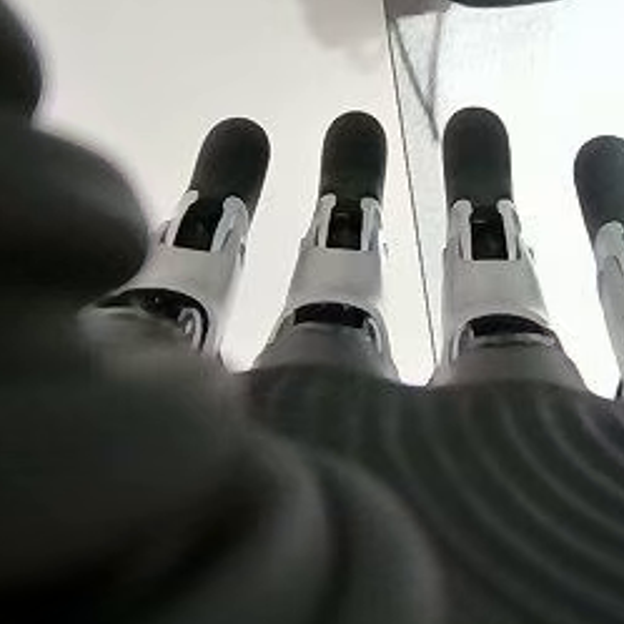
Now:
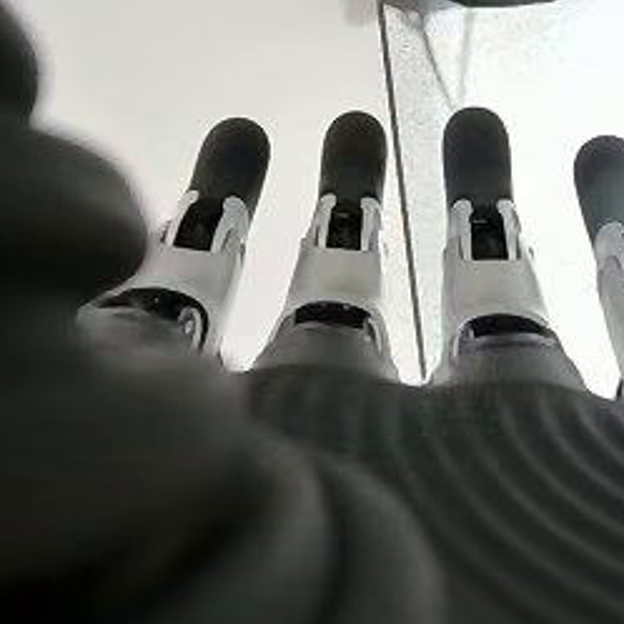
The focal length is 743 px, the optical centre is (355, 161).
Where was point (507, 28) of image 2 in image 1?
[511, 28]
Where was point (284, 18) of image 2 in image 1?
[292, 22]
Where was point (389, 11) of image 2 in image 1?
[389, 12]
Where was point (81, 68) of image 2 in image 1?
[96, 76]
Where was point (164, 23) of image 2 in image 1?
[177, 28]
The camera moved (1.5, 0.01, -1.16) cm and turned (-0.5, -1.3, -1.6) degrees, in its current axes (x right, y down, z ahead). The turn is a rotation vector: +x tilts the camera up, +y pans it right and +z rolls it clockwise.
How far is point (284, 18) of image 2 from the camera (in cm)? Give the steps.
In image 1: (292, 22)
Lens distortion: small
Without the rotation = (292, 22) rotated by (0.5, 1.3, 1.6) degrees = (313, 14)
Shift in x = 313 - 284 = 29 px
Pixels from centre = 313 - 355 = -42 px
Depth = (focal length * move right - pixels from centre * move ahead) / shift = (743 * 1.5 - (-42) * (-1.16)) / 29 = (1114.5 - 48.72) / 29 = 1065.78 / 29 = 36.8 cm
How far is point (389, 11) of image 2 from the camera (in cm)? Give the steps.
In image 1: (389, 12)
Lens distortion: small
Without the rotation = (389, 12) rotated by (0.5, 1.3, 1.6) degrees = (410, 6)
Shift in x = 410 - 389 = 21 px
Pixels from centre = 410 - 355 = 55 px
Depth = (focal length * move right - pixels from centre * move ahead) / shift = (743 * 1.5 - 55 * (-1.16)) / 21 = (1114.5 - (-63.8)) / 21 = 1178.3 / 21 = 56.1 cm
